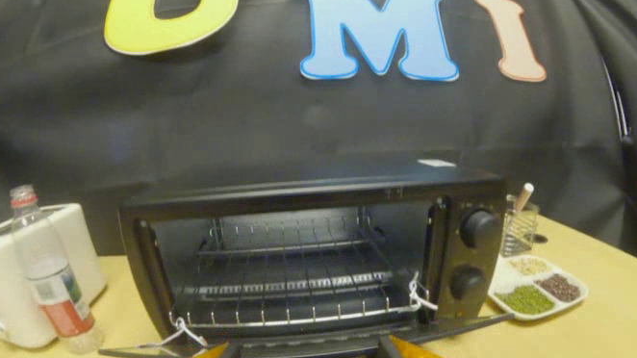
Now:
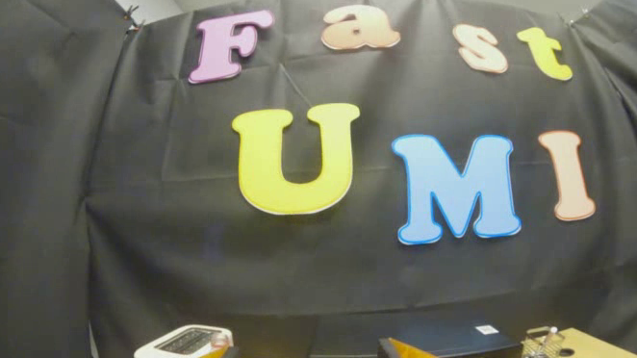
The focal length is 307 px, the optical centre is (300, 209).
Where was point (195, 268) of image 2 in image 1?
[54, 143]
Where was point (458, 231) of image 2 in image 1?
[379, 67]
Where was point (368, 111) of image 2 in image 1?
out of view
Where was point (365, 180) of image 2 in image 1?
[257, 15]
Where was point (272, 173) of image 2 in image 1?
[143, 15]
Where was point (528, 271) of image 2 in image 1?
[474, 131]
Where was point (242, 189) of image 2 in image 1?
[106, 36]
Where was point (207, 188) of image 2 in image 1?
[70, 47]
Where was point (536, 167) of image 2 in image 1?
[473, 22]
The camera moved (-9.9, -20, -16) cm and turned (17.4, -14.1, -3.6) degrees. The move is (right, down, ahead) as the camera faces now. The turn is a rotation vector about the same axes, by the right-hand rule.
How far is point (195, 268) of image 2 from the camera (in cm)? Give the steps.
Match in image 1: (54, 143)
Lens distortion: too large to triangulate
Estimated depth ≈ 80.3 cm
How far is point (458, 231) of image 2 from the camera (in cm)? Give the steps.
Match in image 1: (379, 67)
Lens distortion: too large to triangulate
Estimated depth ≈ 73.1 cm
